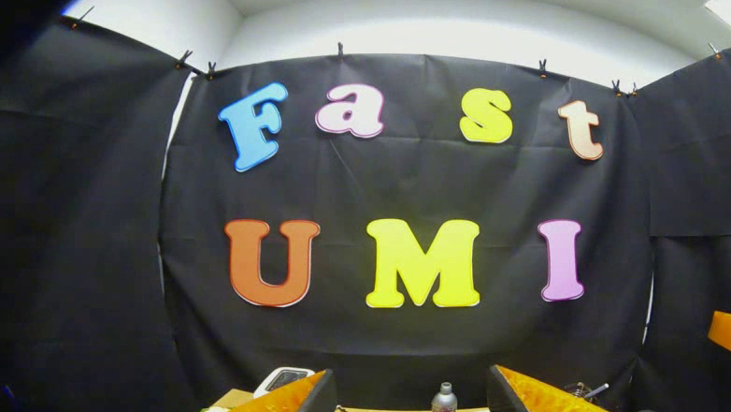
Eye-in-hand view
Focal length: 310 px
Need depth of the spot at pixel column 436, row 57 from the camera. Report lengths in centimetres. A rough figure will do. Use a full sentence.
In this image, the depth of the spot at pixel column 436, row 57 is roughly 86 cm.

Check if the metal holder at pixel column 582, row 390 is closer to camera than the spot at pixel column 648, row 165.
Yes

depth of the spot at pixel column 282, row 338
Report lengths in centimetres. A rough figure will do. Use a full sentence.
The camera sees the spot at pixel column 282, row 338 at a depth of 78 cm.

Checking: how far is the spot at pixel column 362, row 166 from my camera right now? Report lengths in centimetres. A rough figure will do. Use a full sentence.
The distance between the lens and the spot at pixel column 362, row 166 is 83 cm.

